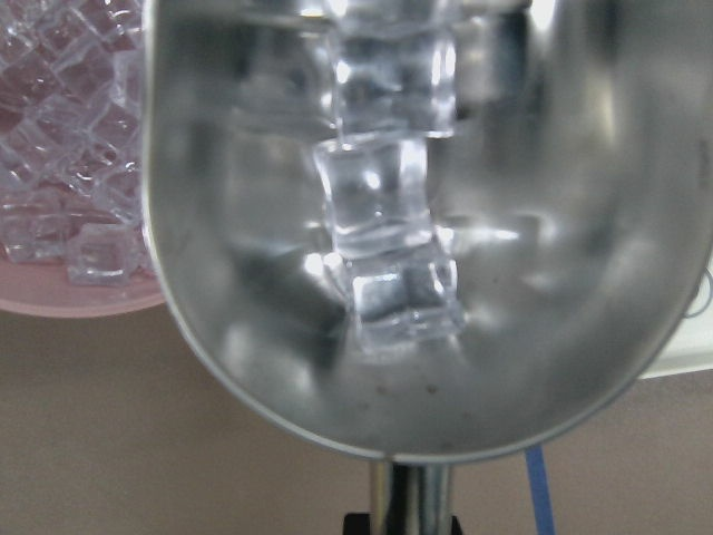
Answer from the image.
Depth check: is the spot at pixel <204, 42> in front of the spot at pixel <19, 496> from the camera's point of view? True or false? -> True
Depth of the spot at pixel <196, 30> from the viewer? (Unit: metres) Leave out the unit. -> 0.125
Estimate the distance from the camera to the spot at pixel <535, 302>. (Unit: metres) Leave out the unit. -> 0.125
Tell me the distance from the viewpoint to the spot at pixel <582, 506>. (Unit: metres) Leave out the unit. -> 0.284
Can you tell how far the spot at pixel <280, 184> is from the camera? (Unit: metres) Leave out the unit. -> 0.131
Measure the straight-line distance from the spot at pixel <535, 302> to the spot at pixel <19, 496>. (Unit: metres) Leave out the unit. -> 0.291
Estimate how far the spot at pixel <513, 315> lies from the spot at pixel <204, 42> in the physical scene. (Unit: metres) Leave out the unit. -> 0.100
